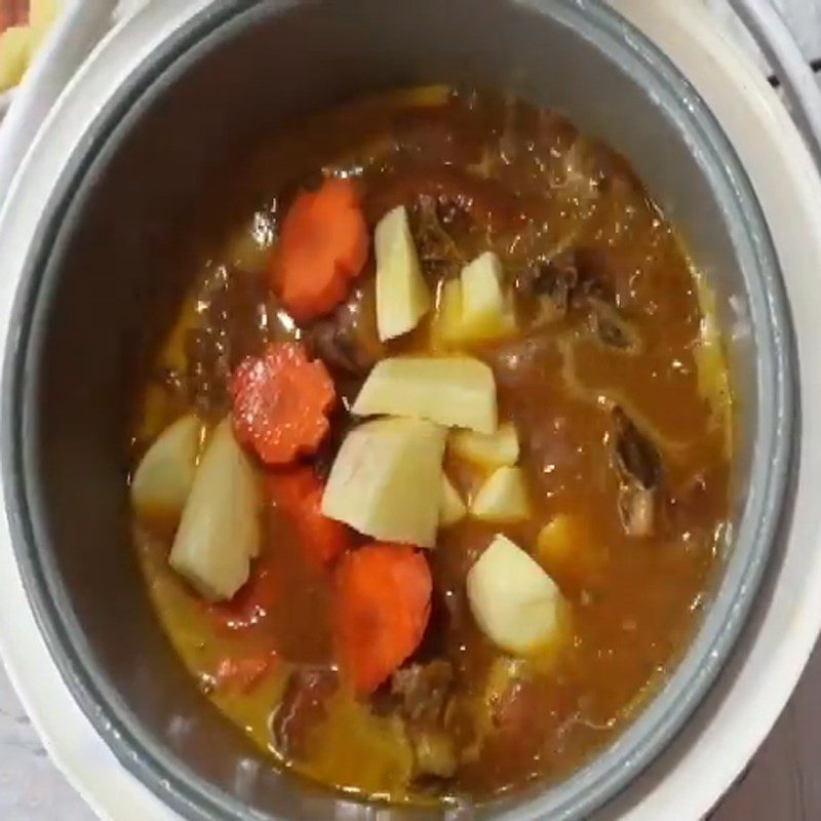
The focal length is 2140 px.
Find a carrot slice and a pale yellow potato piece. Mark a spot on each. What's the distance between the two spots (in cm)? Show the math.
Carrot slice: pixel (380, 611), depth: about 56.4 cm
Pale yellow potato piece: pixel (220, 519), depth: about 57.3 cm
Gap in the image plane: about 4.9 cm
Depth gap = 57.3 - 56.4 = 0.9 cm
Straight-line distance = sqrt(gap in the image plane^2 + depth gap^2) = sqrt(4.9^2 + 0.9^2) = 5.0 cm
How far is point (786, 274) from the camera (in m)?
0.524
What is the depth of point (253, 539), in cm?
57.8
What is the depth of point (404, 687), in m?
0.554
